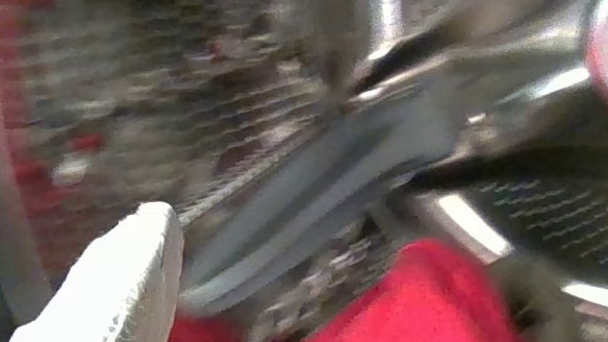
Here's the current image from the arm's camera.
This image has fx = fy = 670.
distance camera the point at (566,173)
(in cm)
About 59.1 cm from the camera.
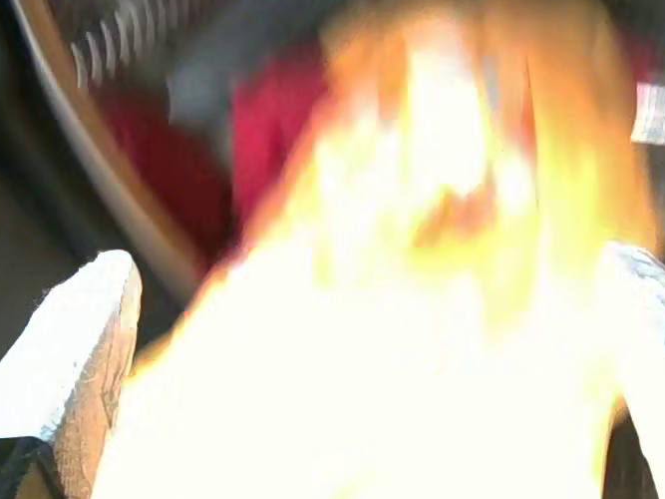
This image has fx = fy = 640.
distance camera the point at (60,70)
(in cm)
About 22.7 cm from the camera.
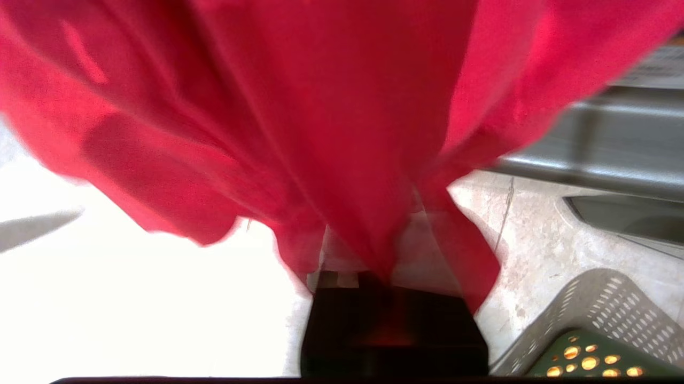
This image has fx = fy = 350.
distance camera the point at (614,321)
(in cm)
About 50.6 cm from the camera.
